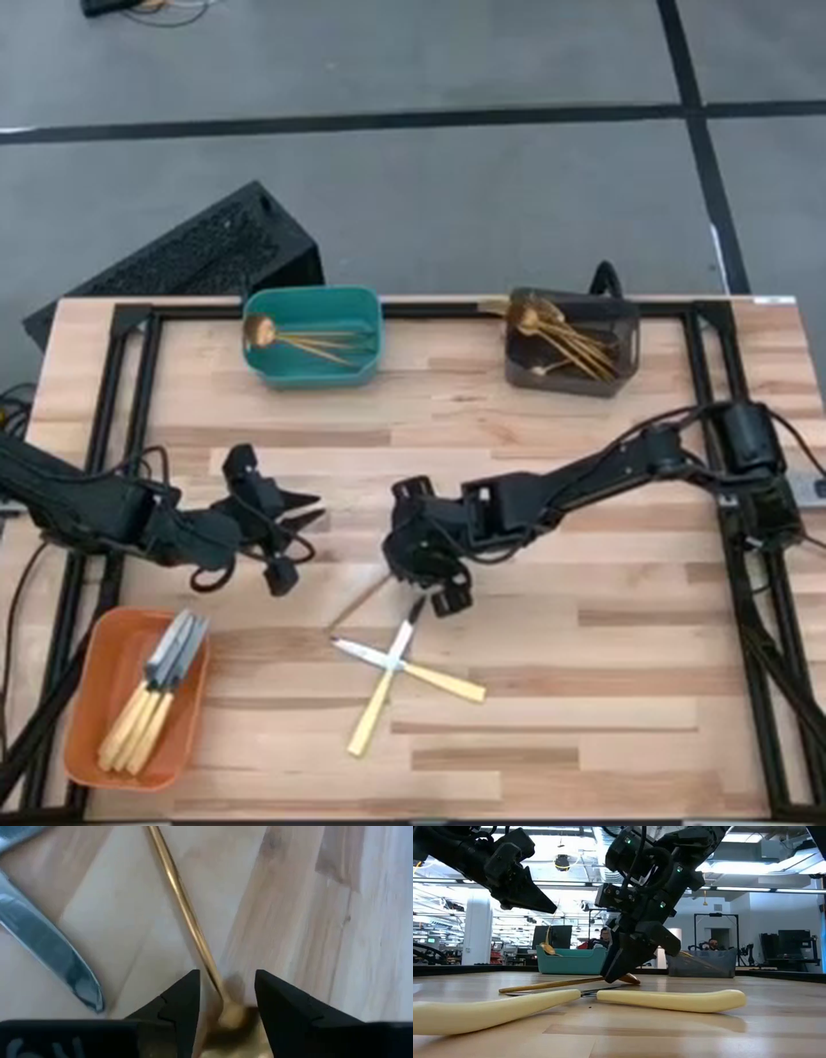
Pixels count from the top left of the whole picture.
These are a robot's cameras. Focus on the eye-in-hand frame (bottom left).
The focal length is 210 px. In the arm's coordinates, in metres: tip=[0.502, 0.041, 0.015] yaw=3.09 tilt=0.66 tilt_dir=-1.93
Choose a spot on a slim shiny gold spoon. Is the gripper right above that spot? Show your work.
Slim shiny gold spoon: at (191, 919)
Where the gripper would land: (224, 980)
Offset right in the picture ≈ -0.019 m
Offset up in the picture ≈ 0.033 m
Picture right, in the arm's axes = (cos(yaw), sin(yaw)) = (cos(3.09), sin(3.09)) = (-0.999, 0.052)
Picture up, in the arm's axes = (-sin(yaw), cos(yaw)) = (-0.052, -0.999)
Move = offset right × picture right + offset up × picture up = -0.019 × (-0.999, 0.052) + 0.033 × (-0.052, -0.999) = (0.017, -0.034) m
New position = tip + move = (0.502, 0.041) + (0.017, -0.034) = (0.519, 0.007) m
Distance to move = √(0.017² + (-0.034)²) = 0.038 m
Lined up (within 0.02 m)? 0.038 ≥ 0.02, so no
